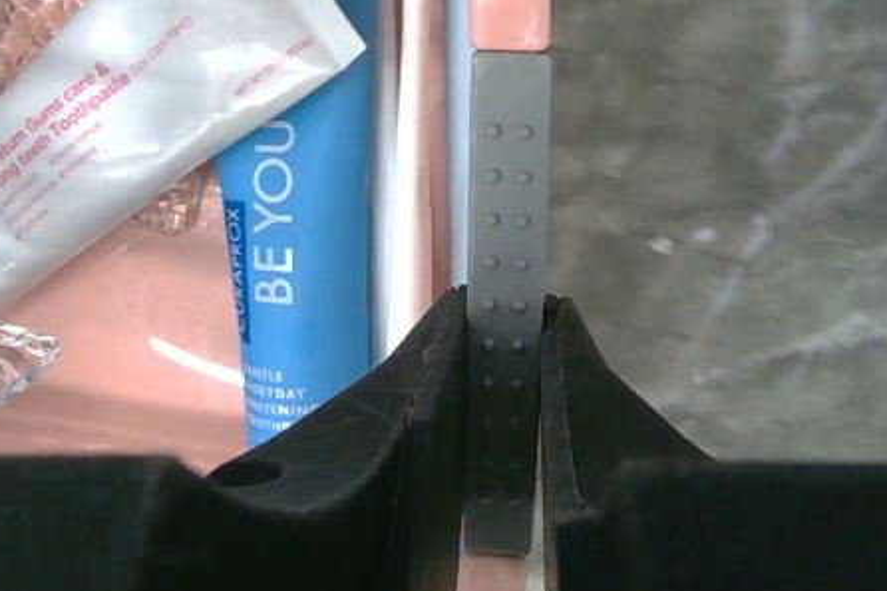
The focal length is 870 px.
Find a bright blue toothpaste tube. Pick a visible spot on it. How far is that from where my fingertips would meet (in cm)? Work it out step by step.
Where the fingertips would meet: at (507, 311), depth ≈ 14.9 cm
Bright blue toothpaste tube: at (293, 172), depth ≈ 18.3 cm
Ahead = object depth − fingertip depth = 18.3 − 14.9 = 3.4 cm
Right of the fingertips ≈ -4.7 cm
Down from the fingertips ≈ -2.5 cm
Distance = √(ahead² + right² + down²) = √(3.4² + (-4.7)² + (-2.5)²) = 6.3 cm
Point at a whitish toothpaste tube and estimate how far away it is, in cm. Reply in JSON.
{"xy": [211, 32], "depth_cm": 17.0}
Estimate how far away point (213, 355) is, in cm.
22.1
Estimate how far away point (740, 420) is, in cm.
21.6
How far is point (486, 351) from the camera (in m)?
0.125
